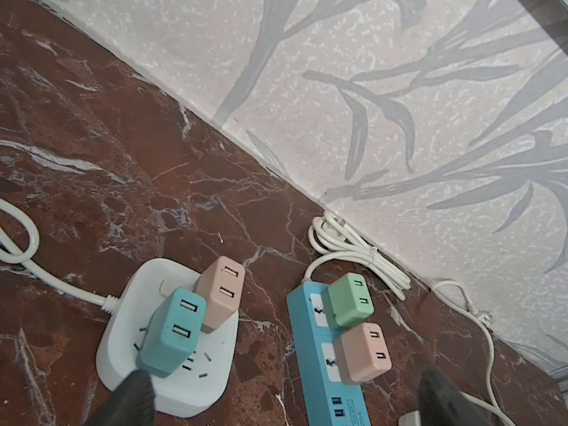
Of the teal plug @ (350, 307) and the white socket block @ (192, 387), how many sit further right in the photo than the white socket block @ (192, 387): none or one?
Answer:
one
If I tell a helper to swap the teal plug @ (350, 307) with the white socket block @ (192, 387), in which direction would they carry the white socket block @ (192, 387) across the image, left or right?
Answer:
right
